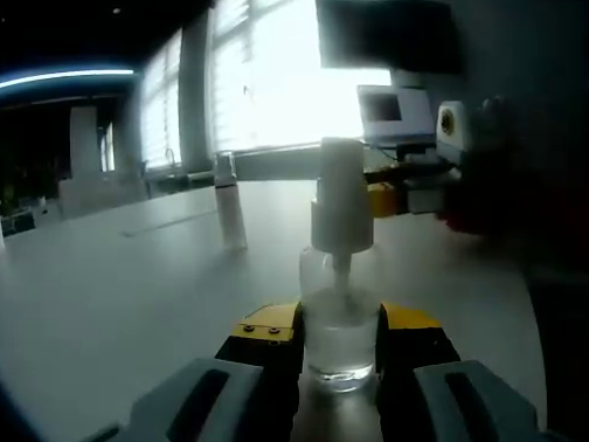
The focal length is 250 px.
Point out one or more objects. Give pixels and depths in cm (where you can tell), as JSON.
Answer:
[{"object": "laptop", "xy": [393, 114], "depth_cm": 85.6}, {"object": "monitor", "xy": [387, 32], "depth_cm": 70.5}, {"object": "clear pump bottle", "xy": [340, 330]}, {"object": "white table", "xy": [124, 301]}]

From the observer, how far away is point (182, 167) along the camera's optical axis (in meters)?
2.473

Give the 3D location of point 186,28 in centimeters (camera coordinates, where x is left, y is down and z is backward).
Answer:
(138.4, -217.5, -208.8)

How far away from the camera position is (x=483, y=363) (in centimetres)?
8.5

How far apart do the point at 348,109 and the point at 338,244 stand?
138.6 centimetres

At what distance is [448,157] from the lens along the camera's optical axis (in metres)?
0.212

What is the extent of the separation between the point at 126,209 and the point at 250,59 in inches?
58.92

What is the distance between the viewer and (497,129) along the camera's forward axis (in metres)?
0.156

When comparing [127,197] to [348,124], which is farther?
[348,124]

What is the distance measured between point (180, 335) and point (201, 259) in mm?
151

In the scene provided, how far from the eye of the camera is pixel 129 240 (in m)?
0.400

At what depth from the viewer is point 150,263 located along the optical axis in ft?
0.951

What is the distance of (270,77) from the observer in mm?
1553

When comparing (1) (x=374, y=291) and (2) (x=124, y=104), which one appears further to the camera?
(2) (x=124, y=104)

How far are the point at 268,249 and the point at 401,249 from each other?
15.7 centimetres

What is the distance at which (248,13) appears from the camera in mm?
1545

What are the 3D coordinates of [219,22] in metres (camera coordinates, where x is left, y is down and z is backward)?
(0.817, -1.861, -1.776)

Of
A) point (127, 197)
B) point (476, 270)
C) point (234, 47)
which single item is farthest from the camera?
point (234, 47)
